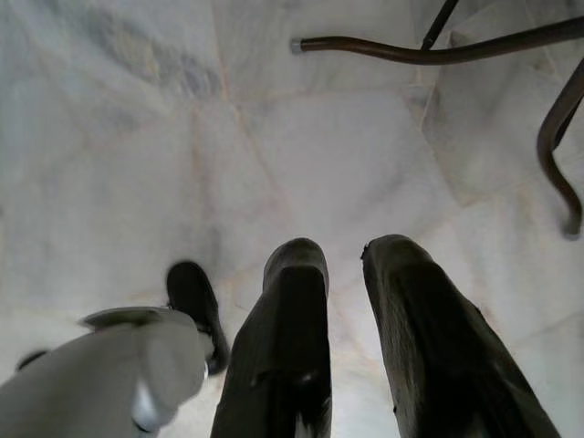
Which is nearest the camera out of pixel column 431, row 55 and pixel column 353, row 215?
Pixel column 431, row 55.
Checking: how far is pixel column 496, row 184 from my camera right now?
28.1 inches.
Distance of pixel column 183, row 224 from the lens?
25.5 inches.
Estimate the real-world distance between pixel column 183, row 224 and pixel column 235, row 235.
3.6 inches.
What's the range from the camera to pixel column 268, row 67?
26.5 inches.
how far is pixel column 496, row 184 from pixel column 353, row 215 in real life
11.6 inches.
